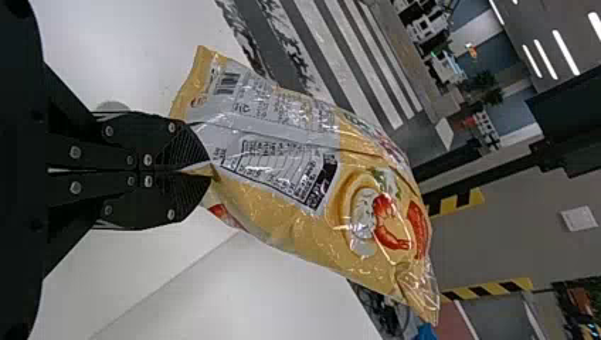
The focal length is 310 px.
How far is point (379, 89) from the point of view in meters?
4.09

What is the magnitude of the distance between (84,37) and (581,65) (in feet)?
27.08

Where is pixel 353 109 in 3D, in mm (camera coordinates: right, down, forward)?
(482, -589, 3075)

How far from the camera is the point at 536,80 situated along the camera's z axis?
1068.2 cm

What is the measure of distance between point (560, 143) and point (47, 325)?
1.34 meters

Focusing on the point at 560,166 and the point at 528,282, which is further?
the point at 528,282

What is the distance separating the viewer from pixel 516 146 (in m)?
2.29

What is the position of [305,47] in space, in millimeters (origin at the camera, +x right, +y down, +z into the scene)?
(1, -1102, 2790)

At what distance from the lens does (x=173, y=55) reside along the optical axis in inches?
17.71

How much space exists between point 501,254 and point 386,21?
579.6cm

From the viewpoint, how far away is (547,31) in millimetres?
6849

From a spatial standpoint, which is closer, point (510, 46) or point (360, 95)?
point (360, 95)

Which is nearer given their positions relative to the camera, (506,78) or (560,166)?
(560,166)

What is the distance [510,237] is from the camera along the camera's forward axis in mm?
1872

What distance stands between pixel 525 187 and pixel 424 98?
4.76m

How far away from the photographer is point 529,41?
8.99m

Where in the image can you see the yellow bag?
(298, 227)

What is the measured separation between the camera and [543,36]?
735.3 centimetres
